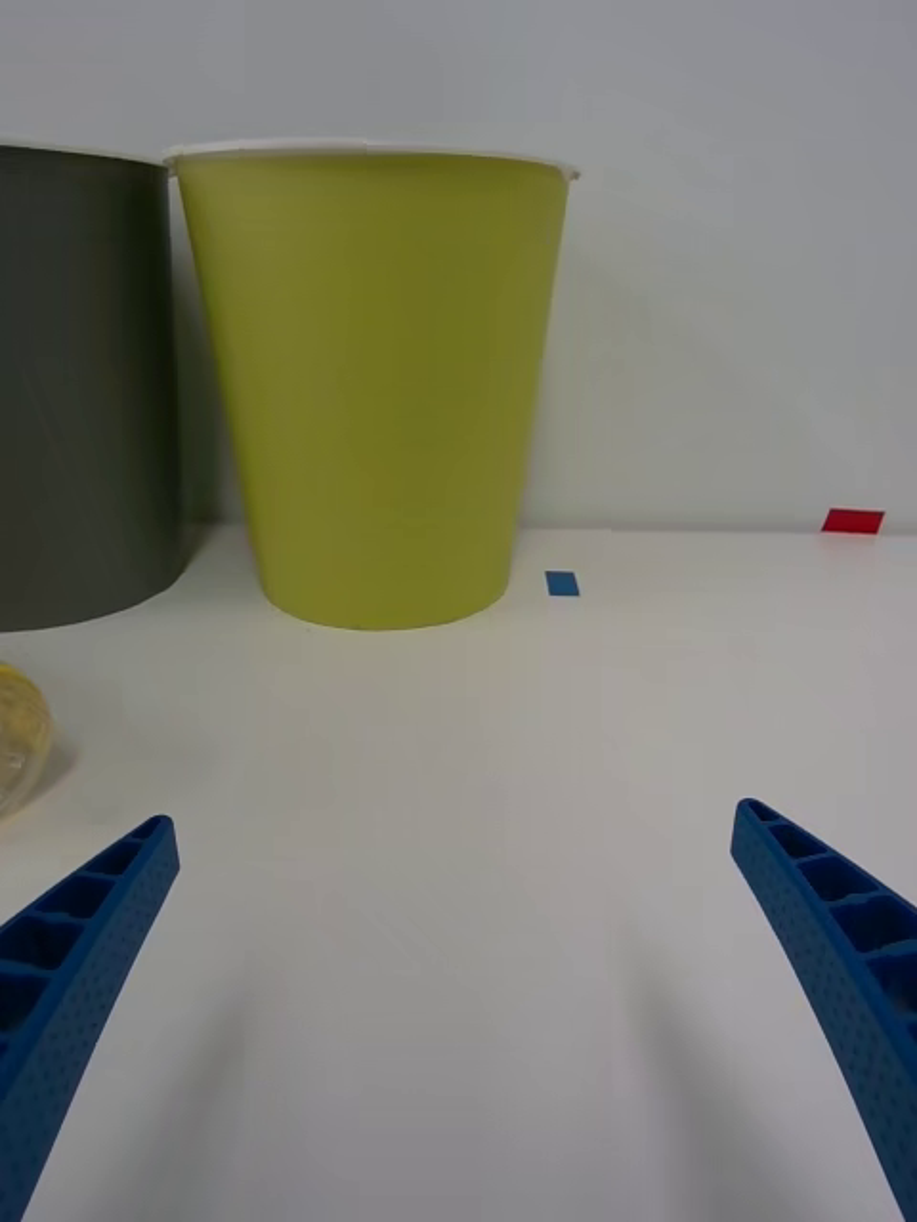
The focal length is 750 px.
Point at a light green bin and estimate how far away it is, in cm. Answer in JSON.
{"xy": [381, 358], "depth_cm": 34.2}
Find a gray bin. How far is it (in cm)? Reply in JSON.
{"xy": [86, 350], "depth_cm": 36.0}
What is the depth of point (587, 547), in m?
0.537
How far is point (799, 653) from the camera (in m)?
0.405
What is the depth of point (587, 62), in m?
0.434
